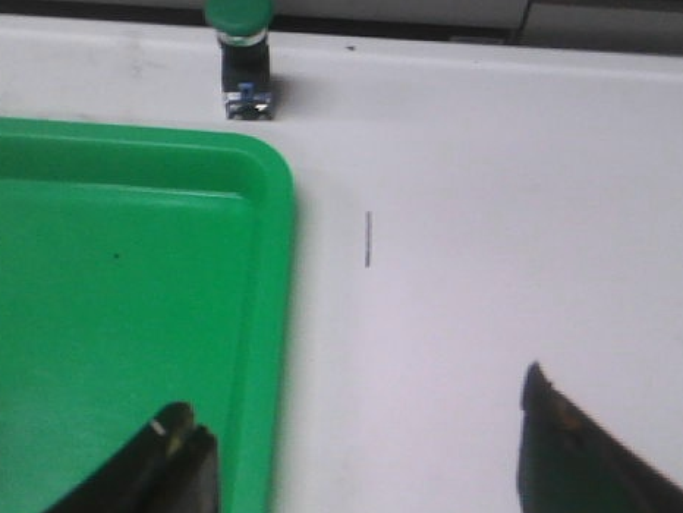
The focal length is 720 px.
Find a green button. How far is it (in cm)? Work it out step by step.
Pixel: (241, 9)
Edges: (205, 10), (273, 10)
Size in the image = 273 − 205 = 68 px
Physical size ≈ 3.7 cm
Depth = focal length × physical size / size in the image = 720 × 3.7 / 68 = 39.2 cm
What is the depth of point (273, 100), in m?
0.464
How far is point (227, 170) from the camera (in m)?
0.409
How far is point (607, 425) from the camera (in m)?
0.359
